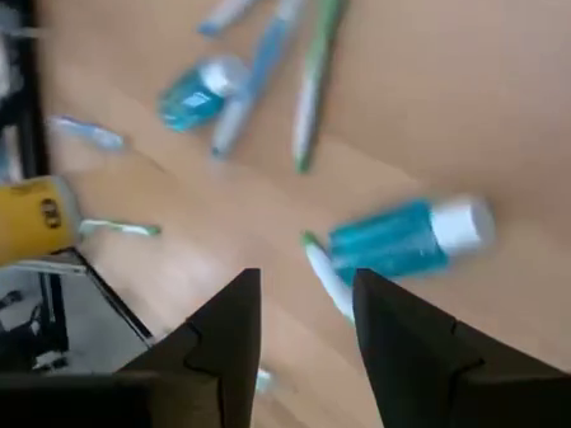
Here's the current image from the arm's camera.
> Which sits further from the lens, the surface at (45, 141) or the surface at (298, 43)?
The surface at (45, 141).
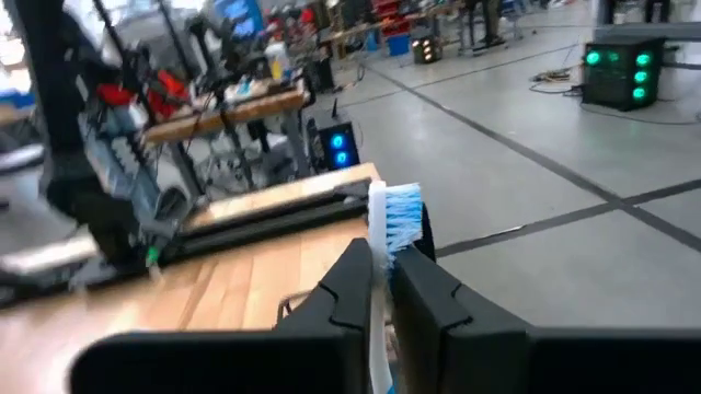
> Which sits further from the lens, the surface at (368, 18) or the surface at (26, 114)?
The surface at (368, 18).
